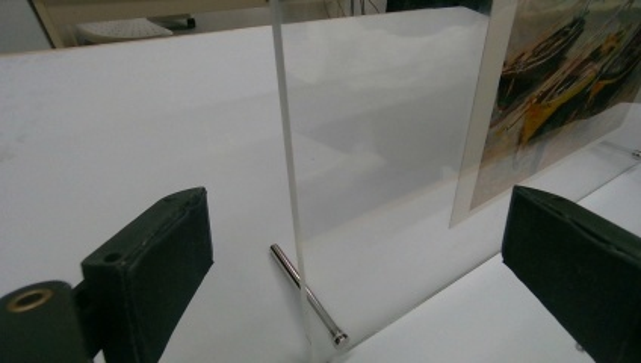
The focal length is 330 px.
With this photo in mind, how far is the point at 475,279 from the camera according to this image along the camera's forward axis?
19.2 cm

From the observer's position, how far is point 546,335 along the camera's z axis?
0.555ft

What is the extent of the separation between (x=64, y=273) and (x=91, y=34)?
5.761ft

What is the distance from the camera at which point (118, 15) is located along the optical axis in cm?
118.2

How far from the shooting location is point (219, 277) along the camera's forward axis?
17.9cm

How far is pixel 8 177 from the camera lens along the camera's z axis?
219 millimetres

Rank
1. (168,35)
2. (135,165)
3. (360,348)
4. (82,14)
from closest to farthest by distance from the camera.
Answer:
(360,348)
(135,165)
(82,14)
(168,35)

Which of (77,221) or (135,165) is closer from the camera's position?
(77,221)

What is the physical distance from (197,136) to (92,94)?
0.12 meters

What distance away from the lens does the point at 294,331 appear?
16.2 cm

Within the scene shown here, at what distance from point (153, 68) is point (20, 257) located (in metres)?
0.23

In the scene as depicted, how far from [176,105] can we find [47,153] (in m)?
0.10

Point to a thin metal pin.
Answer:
[306, 291]

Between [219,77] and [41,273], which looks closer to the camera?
[41,273]

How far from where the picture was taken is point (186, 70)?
34.7 centimetres

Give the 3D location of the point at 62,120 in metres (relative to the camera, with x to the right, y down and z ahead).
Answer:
(-0.213, -0.051, 0.269)

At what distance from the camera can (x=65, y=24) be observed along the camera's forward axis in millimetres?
1104

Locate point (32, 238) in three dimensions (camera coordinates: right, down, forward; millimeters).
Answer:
(-166, 32, 187)
